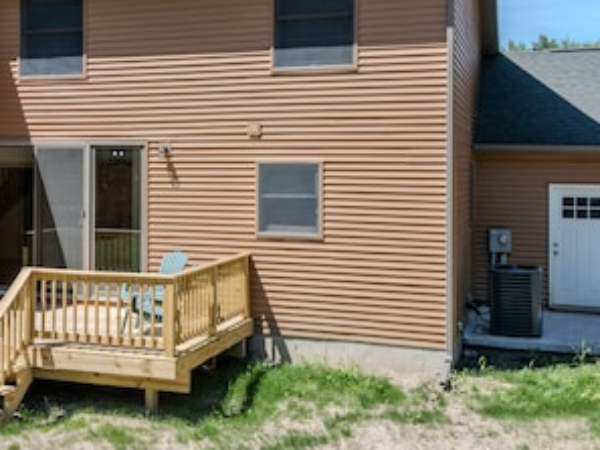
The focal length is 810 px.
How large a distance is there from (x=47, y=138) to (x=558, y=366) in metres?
6.69

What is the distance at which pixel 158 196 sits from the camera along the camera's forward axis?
9.78m

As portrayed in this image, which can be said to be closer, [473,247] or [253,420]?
[253,420]

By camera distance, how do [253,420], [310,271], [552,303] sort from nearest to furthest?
[253,420] → [310,271] → [552,303]

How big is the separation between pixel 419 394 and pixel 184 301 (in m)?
2.69

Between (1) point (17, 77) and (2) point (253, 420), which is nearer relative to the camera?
(2) point (253, 420)

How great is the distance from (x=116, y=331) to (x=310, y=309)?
2.32 metres

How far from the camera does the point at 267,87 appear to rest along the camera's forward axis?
31.0 feet

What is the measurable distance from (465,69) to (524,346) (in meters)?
3.70

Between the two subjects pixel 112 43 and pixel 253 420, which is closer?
pixel 253 420

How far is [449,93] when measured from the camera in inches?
354

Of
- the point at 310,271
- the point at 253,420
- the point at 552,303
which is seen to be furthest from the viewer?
the point at 552,303

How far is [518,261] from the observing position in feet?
44.4

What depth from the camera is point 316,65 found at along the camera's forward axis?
369 inches

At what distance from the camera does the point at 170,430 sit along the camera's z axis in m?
7.62

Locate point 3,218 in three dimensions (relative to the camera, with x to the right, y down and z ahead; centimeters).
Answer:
(-391, -7, 1020)

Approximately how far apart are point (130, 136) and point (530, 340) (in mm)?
5554

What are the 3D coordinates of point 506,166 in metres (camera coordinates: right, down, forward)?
(3.20, -0.96, 13.49)

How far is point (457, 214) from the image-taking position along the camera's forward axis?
10.4 m

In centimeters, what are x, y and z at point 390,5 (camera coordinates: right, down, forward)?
(99, -246, 911)

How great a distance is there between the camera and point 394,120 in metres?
9.19

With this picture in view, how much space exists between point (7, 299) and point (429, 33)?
5.29m

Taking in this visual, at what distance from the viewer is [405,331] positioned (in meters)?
9.20
